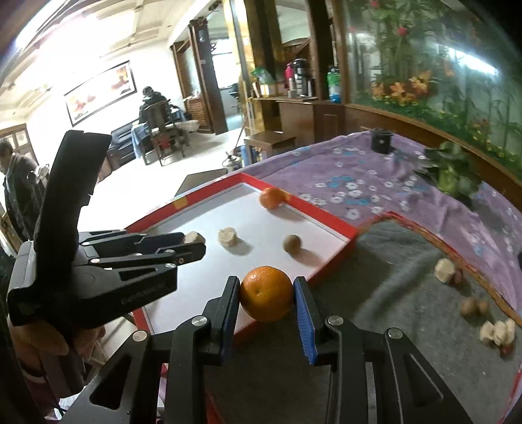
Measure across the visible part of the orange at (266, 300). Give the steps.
Physical size ≈ 3.4 cm
Edge pixels: (266, 265), (266, 321)
Size in pixels = 321 - 265 = 56 px
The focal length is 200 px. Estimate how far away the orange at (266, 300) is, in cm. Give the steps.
Depth = focal length * physical size / size in pixels = 200 * 3.4 / 56 = 12.1 cm
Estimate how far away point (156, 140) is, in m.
2.514
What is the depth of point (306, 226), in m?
0.284
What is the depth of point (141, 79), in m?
2.917
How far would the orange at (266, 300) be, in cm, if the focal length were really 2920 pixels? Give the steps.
Depth = focal length * physical size / size in pixels = 2920 * 3.4 / 56 = 177.3 cm
